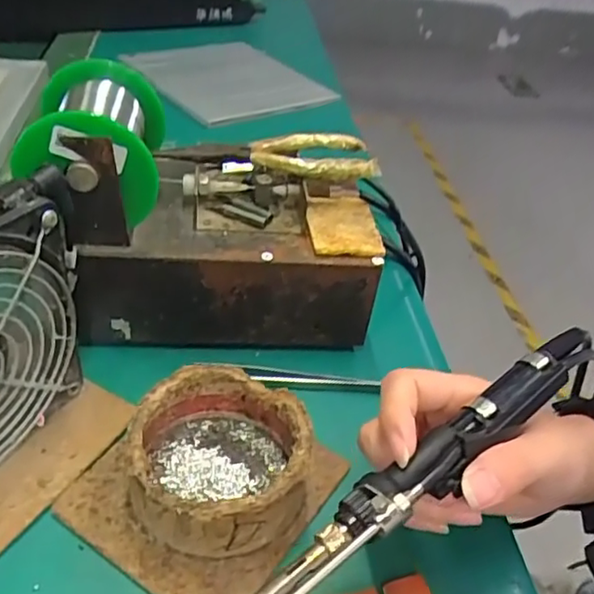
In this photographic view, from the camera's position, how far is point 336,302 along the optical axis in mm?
369

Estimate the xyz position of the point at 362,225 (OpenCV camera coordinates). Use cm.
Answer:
(3.9, -4.3, 37.7)

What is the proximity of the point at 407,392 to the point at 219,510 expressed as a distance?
9.1cm

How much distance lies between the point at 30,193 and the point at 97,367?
146mm

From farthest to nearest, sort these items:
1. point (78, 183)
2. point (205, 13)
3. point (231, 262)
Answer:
point (205, 13) → point (231, 262) → point (78, 183)

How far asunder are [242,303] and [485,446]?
16.4 cm

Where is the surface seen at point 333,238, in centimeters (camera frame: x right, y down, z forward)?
(2.1, -3.4, 36.0)

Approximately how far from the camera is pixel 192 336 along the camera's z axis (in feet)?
1.235

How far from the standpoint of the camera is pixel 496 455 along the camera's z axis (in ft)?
0.823

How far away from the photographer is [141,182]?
1.038 feet

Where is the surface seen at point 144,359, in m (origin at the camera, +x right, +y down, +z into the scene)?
(-0.092, 0.038, 0.378)

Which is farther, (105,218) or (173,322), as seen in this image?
(173,322)

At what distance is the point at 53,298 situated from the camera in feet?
0.946

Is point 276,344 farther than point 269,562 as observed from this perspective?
Yes

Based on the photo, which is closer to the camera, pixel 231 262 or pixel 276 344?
pixel 231 262

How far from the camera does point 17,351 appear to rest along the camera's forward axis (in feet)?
0.919

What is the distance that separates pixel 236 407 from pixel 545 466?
6.09 inches

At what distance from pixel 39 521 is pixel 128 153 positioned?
0.576 feet

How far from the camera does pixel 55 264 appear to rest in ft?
0.928

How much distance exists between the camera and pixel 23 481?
294mm

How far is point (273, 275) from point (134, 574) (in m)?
0.165

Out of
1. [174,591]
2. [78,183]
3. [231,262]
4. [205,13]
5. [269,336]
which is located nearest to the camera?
[174,591]

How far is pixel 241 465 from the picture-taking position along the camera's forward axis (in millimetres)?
313
